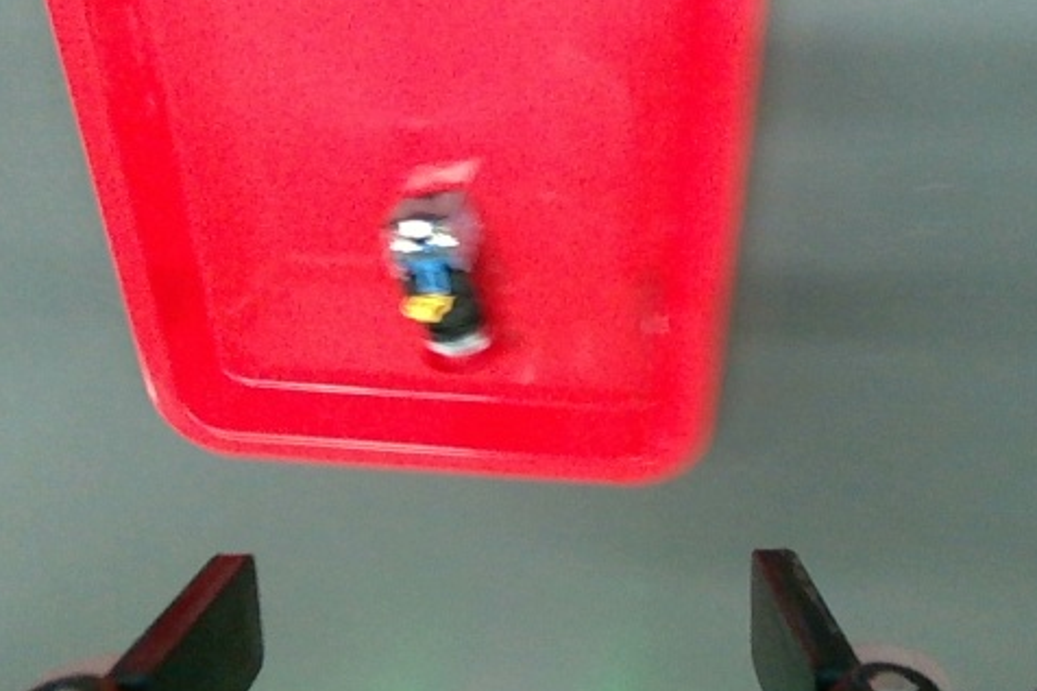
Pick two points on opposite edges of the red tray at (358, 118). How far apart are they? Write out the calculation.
Physical span ≈ 27.0 cm
Endpoints: (79, 118), (748, 118)
Span in the image = 748 − 79 = 669 px
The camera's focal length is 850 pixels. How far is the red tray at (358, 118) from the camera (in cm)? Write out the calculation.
Depth = focal length × physical span / span in the image = 850 × 27.0 / 669 = 34.3 cm
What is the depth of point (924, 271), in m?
0.371
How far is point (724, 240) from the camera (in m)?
0.350
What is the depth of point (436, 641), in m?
0.512
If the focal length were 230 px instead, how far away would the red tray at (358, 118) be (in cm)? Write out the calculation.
Depth = focal length × physical span / span in the image = 230 × 27.0 / 669 = 9.3 cm
